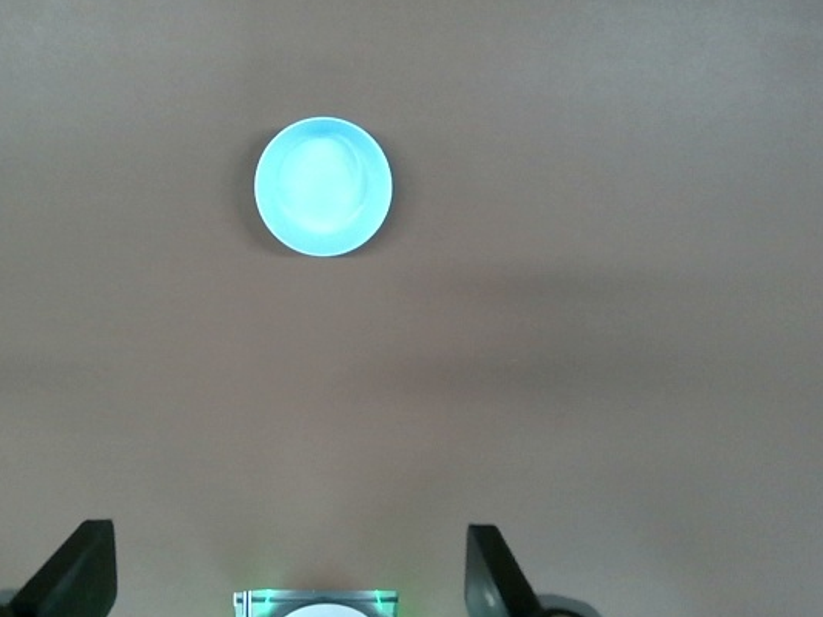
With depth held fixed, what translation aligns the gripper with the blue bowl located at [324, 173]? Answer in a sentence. To face the blue bowl located at [324, 173] head-on, the hand should translate 0.3 centimeters to the right and 14.8 centimeters up.
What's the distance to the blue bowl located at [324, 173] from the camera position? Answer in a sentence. The image puts the blue bowl located at [324, 173] at a depth of 55.8 centimeters.
